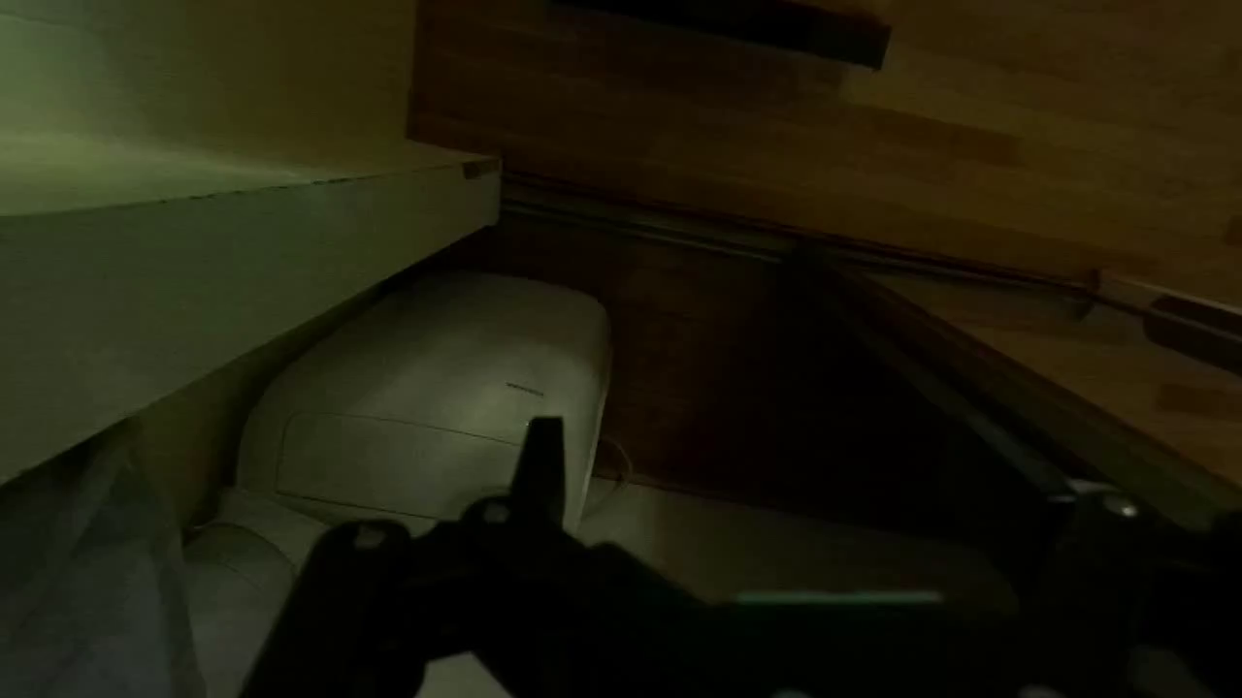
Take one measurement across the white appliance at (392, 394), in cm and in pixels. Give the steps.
Real size ≈ 41.8 cm
Endpoints: (276, 379), (599, 423)
Size in pixels = sqrt((599 - 276)^2 + (423 - 379)^2) = 326 px
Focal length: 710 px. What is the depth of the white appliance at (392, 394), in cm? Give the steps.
Distance from the camera = focal length * real size / size in pixels = 710 * 41.8 / 326 = 91.0 cm
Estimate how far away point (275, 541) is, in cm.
79.6
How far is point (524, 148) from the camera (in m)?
1.480
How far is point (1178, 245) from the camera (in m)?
1.535
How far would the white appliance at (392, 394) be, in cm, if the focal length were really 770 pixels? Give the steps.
Distance from the camera = focal length * real size / size in pixels = 770 * 41.8 / 326 = 98.7 cm
